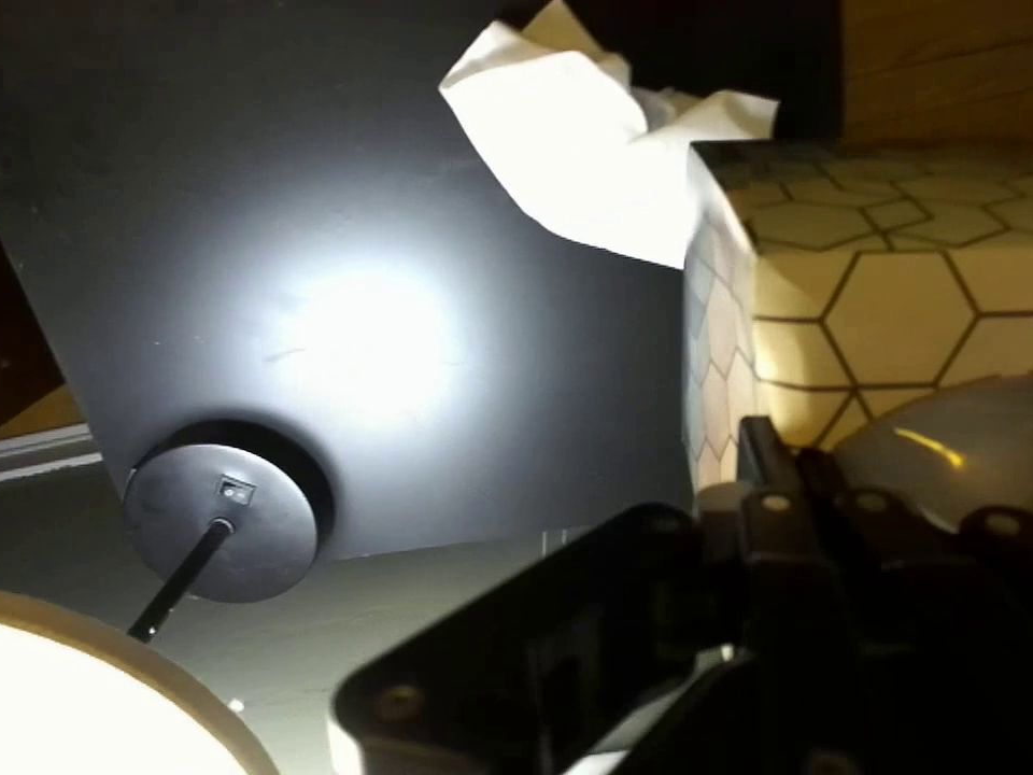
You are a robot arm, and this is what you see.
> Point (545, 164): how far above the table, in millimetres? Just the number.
24
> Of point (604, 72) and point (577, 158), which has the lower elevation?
point (577, 158)
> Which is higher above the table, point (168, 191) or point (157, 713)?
point (157, 713)
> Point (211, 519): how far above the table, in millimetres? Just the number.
36
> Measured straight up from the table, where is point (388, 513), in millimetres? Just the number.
0
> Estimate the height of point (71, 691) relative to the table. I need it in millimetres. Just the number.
245
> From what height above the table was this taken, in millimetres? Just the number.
451
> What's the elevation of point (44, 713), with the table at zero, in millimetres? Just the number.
245
